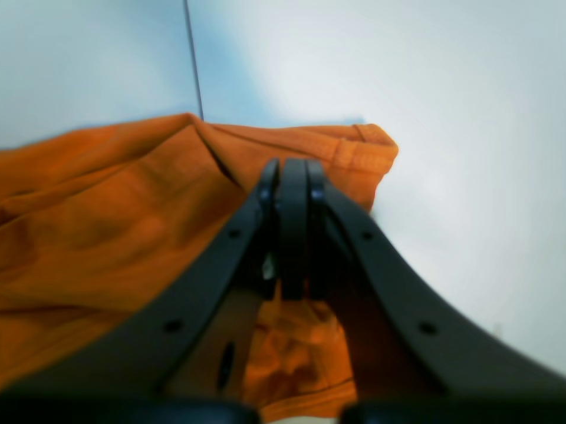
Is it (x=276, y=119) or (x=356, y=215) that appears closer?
(x=356, y=215)

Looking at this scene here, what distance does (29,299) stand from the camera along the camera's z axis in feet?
0.512

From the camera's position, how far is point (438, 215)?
0.156 m

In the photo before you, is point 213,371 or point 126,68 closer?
point 213,371

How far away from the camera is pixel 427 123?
0.485 ft

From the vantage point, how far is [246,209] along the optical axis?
94mm

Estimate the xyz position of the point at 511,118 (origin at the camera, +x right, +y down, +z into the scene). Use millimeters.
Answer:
(106, -44, 144)

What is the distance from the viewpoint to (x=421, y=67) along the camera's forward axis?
144 millimetres

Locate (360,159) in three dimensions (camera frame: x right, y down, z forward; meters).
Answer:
(0.036, -0.024, 0.146)

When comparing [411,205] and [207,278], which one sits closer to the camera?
[207,278]

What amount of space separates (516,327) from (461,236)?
0.060 meters

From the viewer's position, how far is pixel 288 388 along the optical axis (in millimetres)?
161

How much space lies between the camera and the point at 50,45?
15.6 centimetres

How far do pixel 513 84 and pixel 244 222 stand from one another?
14.1 cm

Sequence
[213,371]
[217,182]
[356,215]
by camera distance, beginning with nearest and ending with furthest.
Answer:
[213,371] → [356,215] → [217,182]

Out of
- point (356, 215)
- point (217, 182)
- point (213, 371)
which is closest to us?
point (213, 371)

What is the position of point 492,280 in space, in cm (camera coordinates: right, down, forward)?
(10.7, 3.5, 16.0)

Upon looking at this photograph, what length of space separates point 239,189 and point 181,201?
26 millimetres

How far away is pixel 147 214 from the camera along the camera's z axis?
0.148 m

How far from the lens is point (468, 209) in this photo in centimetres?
15.4

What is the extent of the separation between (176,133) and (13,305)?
0.115 meters

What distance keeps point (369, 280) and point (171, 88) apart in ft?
0.438

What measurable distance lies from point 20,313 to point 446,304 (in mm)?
190
